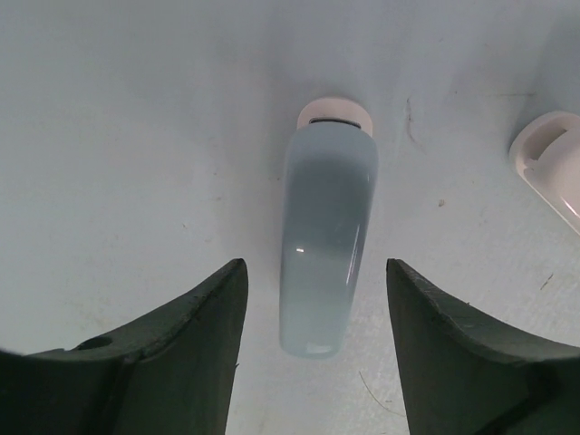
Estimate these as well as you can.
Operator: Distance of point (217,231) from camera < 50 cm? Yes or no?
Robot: yes
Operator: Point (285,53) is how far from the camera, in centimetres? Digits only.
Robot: 14.8
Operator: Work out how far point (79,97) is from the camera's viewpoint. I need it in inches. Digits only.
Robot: 6.5
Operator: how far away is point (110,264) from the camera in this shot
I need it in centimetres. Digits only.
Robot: 20.2
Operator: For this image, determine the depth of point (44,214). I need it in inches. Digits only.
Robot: 7.6
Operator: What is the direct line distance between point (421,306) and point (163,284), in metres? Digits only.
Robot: 0.147
